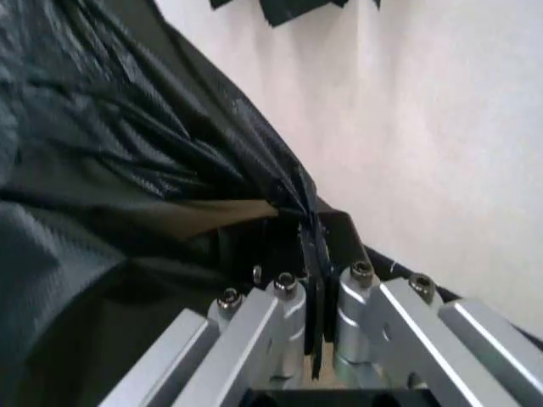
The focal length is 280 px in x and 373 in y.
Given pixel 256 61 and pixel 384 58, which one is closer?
pixel 384 58

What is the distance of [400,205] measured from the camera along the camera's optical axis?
452 millimetres

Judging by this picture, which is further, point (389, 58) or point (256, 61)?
point (256, 61)

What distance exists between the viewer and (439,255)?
1.500 feet

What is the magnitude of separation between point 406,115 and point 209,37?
35.5 cm

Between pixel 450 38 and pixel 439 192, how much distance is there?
0.553ft

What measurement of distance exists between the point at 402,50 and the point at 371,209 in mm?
220

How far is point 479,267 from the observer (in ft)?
1.390

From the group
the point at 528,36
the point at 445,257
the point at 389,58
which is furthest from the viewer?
the point at 445,257

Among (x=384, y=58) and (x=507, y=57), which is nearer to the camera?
(x=507, y=57)

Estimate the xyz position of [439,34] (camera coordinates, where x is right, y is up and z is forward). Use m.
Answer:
(0.187, 0.141, 0.298)

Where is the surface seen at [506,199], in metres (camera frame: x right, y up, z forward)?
(0.305, 0.005, 0.348)

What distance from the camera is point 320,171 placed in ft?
1.703

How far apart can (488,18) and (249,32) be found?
0.315 metres

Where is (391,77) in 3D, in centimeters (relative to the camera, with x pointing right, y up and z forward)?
(15.9, 12.4, 35.3)

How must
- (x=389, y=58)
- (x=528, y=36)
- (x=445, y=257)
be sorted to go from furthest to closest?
(x=445, y=257), (x=389, y=58), (x=528, y=36)

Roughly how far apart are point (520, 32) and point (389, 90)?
13.1 centimetres

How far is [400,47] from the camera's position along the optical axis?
0.328m

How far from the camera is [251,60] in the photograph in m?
0.475

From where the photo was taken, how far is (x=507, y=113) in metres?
0.300

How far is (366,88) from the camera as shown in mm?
381

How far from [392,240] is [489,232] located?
147mm

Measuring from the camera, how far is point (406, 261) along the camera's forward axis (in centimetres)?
51.1
